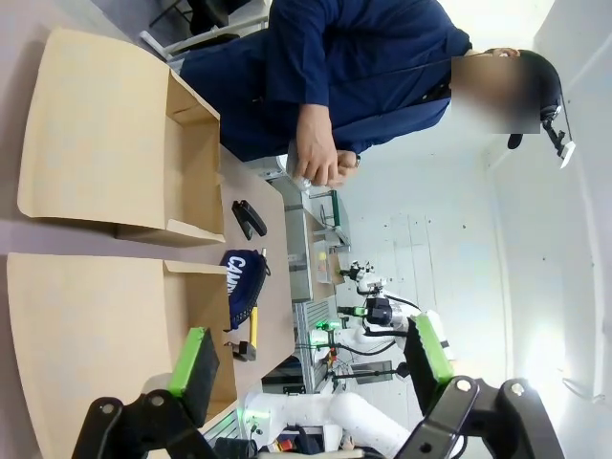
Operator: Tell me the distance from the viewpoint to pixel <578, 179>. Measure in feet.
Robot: Pixel <578, 179> sits about 6.6 ft away.
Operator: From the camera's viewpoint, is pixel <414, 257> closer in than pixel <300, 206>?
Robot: No
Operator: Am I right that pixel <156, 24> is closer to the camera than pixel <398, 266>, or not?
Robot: Yes
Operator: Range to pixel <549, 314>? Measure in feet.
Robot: It's about 8.1 ft away.
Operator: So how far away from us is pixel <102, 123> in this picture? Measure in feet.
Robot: Around 1.1 ft.
